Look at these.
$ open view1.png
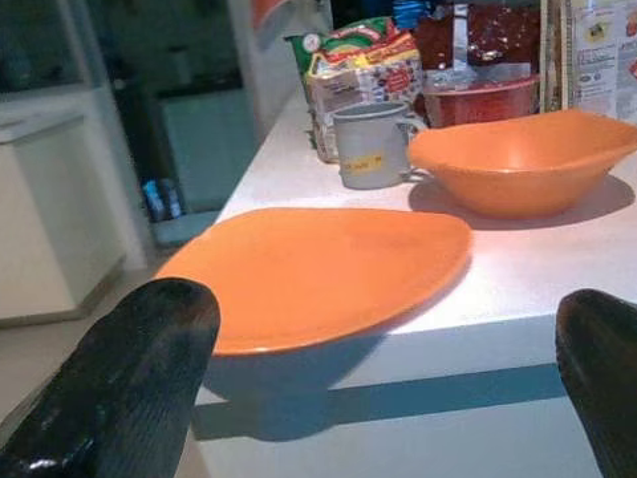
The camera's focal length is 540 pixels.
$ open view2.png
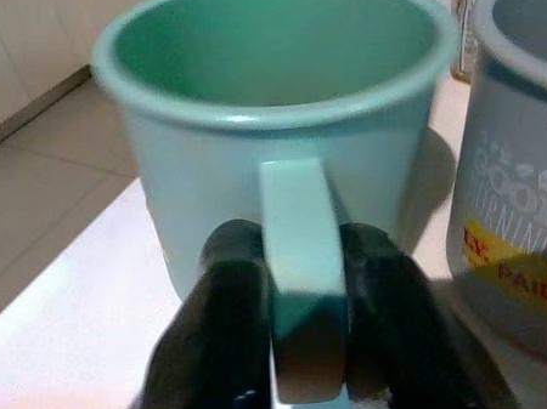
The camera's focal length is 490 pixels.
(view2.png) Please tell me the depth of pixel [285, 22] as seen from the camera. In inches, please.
6.3 in
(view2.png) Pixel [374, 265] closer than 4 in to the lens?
yes
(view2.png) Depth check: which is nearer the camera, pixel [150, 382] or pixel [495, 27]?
pixel [150, 382]
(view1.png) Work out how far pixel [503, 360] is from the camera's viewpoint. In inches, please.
11.9 in
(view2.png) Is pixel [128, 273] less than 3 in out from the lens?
no
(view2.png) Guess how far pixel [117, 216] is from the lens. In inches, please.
7.7 in
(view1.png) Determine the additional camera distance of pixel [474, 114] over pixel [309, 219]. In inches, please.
3.7 in
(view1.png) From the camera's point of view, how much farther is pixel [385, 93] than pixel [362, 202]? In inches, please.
4.8 in
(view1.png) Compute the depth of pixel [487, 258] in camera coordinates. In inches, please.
14.4 in
